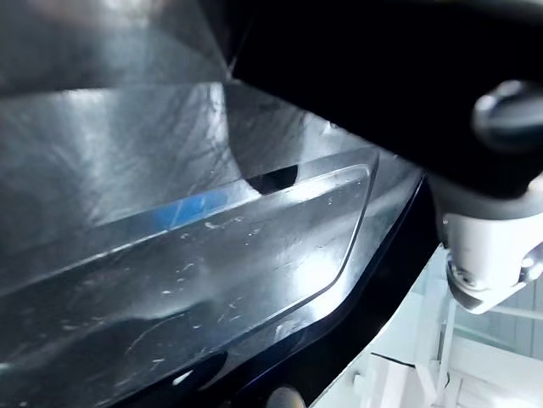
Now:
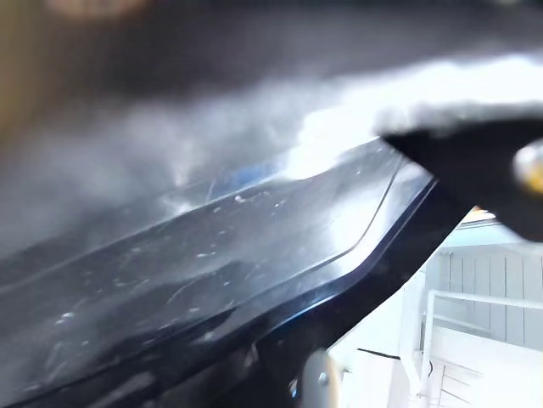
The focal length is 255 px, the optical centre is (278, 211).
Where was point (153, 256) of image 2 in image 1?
moved
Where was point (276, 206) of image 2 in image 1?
moved
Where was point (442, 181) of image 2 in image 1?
on the gripper
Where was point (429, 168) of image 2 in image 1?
on the gripper
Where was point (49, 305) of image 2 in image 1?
on the gripper
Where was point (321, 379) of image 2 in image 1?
moved
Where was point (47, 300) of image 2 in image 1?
on the gripper
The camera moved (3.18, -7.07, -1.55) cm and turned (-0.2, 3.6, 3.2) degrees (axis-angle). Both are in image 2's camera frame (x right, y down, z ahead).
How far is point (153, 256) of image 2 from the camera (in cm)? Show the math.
Match in image 1: it moved, so can't triangulate
Estimated depth ~ 6.8 cm
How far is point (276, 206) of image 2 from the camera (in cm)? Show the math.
Match in image 1: it moved, so can't triangulate
Estimated depth ~ 8.3 cm
